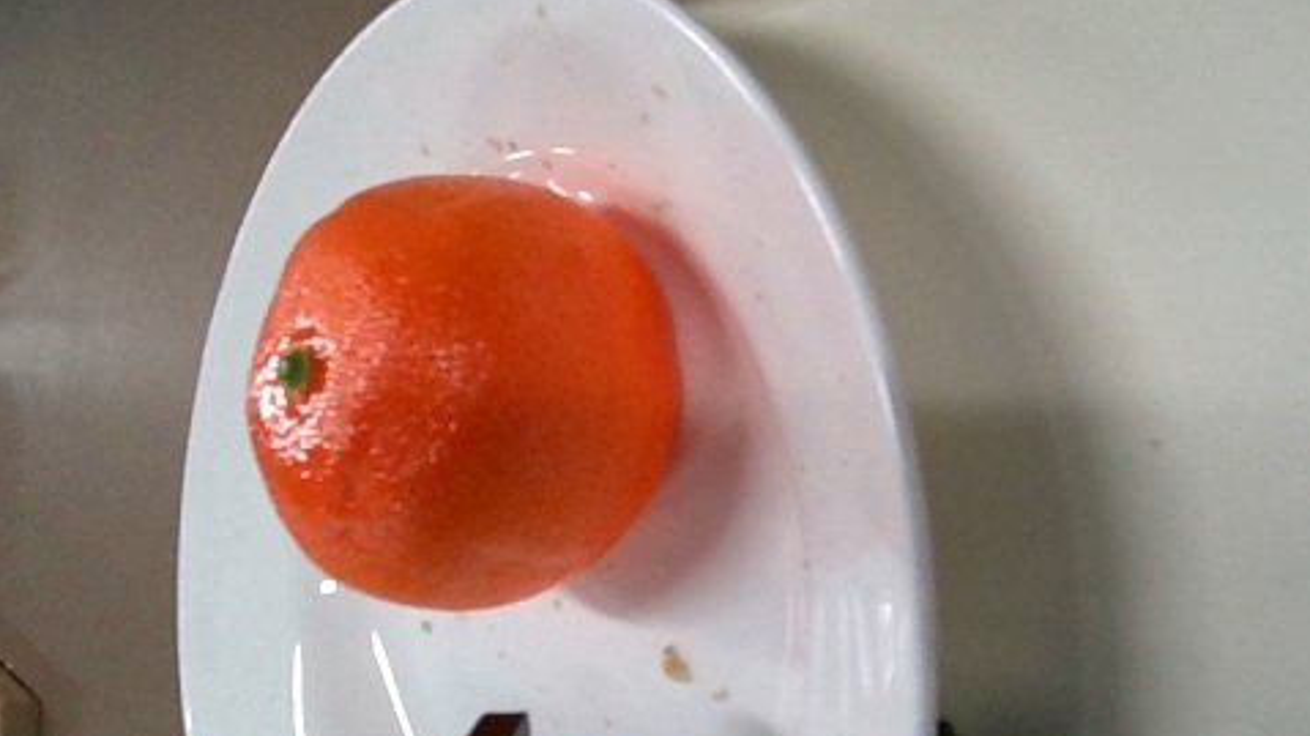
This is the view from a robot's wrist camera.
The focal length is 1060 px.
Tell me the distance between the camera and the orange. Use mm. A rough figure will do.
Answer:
155
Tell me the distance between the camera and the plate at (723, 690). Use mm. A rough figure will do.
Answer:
184
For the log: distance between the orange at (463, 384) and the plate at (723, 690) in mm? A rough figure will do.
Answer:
71
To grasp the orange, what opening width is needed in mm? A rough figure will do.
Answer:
67
